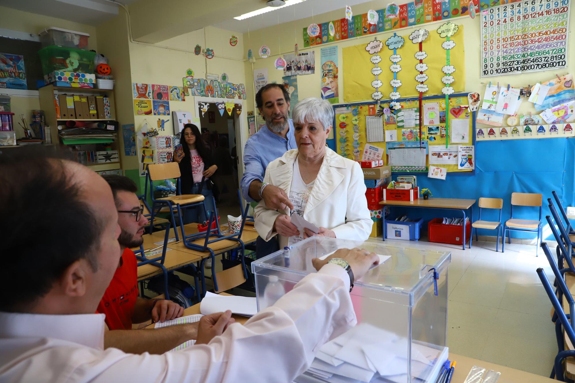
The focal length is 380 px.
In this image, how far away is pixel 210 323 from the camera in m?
1.06

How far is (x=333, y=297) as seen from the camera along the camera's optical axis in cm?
78

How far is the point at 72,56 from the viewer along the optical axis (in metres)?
5.09

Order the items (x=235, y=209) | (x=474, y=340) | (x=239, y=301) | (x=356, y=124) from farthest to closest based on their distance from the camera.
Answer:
(x=235, y=209)
(x=356, y=124)
(x=474, y=340)
(x=239, y=301)

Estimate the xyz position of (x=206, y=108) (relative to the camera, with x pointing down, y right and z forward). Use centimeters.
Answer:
(-140, -137, 639)

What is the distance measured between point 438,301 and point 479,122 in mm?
4646

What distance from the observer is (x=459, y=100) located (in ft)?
16.8

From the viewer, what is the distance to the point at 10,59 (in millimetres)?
4910

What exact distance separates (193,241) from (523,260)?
371cm

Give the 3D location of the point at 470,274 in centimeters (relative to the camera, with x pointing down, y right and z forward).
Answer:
(88, 195, 401)

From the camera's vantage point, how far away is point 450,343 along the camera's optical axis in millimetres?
2695

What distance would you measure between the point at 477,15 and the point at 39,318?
577cm

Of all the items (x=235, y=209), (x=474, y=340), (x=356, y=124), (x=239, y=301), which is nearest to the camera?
(x=239, y=301)

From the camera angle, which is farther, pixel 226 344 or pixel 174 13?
pixel 174 13

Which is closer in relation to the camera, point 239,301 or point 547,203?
point 239,301

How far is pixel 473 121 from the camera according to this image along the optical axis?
5.08m

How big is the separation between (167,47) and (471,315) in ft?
17.6

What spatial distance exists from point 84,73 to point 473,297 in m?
5.46

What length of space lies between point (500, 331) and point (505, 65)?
139 inches

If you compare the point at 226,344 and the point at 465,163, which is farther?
the point at 465,163

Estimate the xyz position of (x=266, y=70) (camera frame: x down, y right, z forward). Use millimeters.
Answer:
(-2187, -378, 6832)

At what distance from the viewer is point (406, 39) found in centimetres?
542

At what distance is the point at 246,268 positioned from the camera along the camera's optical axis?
10.5 ft
